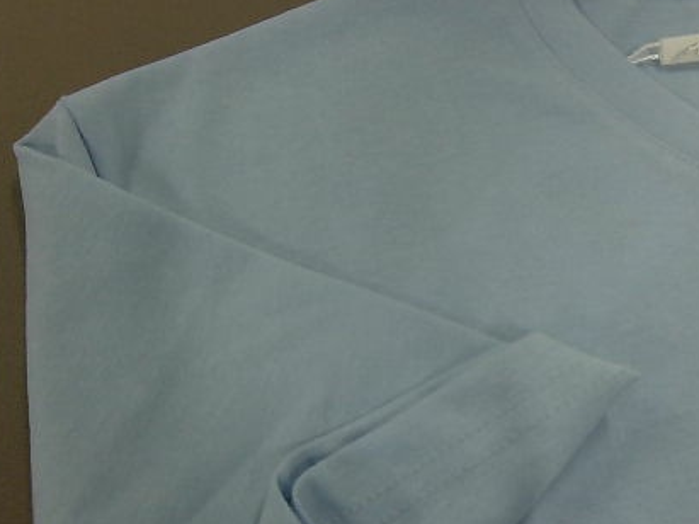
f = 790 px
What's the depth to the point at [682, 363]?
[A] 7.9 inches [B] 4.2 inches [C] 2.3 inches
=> A
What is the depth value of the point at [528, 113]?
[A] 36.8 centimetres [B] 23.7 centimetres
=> B
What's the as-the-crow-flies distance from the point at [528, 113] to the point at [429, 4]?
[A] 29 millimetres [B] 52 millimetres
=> B
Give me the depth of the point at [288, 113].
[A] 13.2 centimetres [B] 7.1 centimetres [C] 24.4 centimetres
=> C
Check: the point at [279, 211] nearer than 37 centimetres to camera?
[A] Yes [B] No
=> A
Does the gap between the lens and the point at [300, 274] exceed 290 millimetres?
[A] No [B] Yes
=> A
